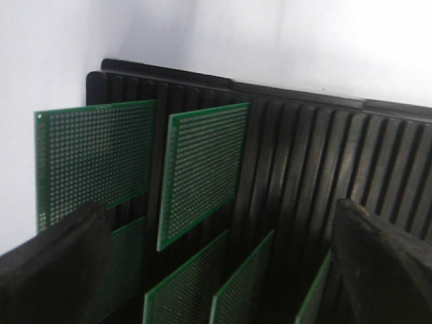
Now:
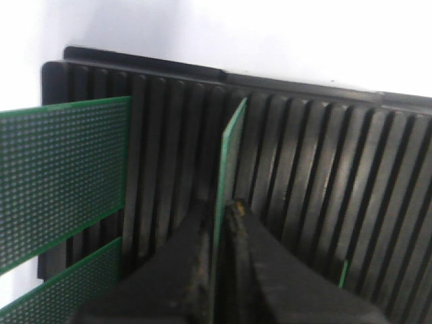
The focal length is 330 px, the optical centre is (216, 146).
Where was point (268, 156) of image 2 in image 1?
[266, 151]
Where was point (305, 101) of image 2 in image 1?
[297, 106]
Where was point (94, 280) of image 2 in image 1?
[122, 249]
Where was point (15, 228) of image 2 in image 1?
[68, 197]
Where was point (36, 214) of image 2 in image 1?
[81, 189]
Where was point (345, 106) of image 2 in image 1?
[329, 111]
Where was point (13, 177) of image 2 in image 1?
[68, 158]
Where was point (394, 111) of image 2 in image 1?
[371, 115]
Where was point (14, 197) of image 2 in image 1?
[68, 173]
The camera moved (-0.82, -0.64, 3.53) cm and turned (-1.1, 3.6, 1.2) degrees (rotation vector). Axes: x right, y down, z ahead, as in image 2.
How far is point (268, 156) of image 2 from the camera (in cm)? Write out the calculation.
Same point in image 1: (266, 151)
Lens distortion: small
With the camera's turn undone = (266, 151) rotated by (1.1, -3.6, -1.2) degrees = (245, 144)
Shift in x = 245 − 268 = -23 px
Pixels from centre = 245 − 216 = 29 px
Depth = (focal length × move right − pixels from centre × move ahead) / shift = (330 × (-0.82) − 29 × 3.53) / (-23) = (-270.6 − 102.37) / (-23) = -372.97 / (-23) = 16.2 cm
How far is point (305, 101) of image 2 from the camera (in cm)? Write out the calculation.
Same point in image 1: (297, 106)
Lens distortion: small
With the camera's turn undone = (297, 106) rotated by (1.1, -3.6, -1.2) degrees = (275, 99)
Shift in x = 275 − 305 = -30 px
Pixels from centre = 275 − 216 = 59 px
Depth = (focal length × move right − pixels from centre × move ahead) / shift = (330 × (-0.82) − 59 × 3.53) / (-30) = (-270.6 − 208.27) / (-30) = -478.87 / (-30) = 16.0 cm
